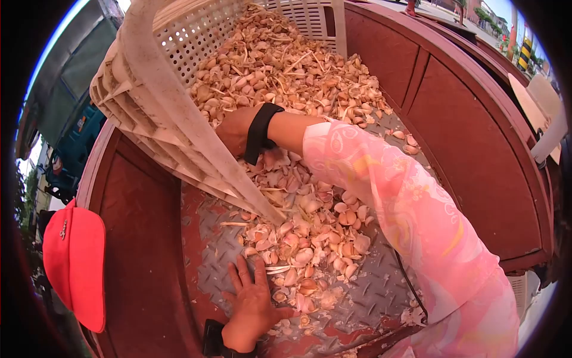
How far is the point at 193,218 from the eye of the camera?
370 mm

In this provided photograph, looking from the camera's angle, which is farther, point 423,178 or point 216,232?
point 216,232

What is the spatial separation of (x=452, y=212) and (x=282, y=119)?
222 mm

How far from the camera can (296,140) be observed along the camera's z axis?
222mm

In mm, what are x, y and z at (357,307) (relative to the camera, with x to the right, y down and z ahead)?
(112, 219, 253)

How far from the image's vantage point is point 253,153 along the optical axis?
0.239 metres

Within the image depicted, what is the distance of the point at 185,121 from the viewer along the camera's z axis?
9.3cm

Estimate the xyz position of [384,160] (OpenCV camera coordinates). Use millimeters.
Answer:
(95, -23, 175)

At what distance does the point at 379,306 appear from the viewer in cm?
24.7

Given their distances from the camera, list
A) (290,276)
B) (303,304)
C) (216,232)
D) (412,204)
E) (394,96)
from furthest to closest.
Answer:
1. (394,96)
2. (216,232)
3. (290,276)
4. (303,304)
5. (412,204)

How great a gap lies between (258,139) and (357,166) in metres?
0.127

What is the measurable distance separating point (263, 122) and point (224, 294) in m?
0.314

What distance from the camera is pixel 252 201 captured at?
20.4 cm

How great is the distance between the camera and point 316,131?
20.0cm

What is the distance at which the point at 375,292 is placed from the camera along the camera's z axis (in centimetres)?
26.3

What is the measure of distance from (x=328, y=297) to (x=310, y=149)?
24.6 cm

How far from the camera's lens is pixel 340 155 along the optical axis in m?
0.192

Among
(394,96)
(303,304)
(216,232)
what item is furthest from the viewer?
(394,96)

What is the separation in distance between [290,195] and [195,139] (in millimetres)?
245

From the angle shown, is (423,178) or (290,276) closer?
(423,178)

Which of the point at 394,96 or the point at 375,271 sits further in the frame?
the point at 394,96

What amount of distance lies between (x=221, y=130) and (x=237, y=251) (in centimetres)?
22.5

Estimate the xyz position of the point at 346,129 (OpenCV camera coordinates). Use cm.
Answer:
(5.9, -6.0, 19.5)
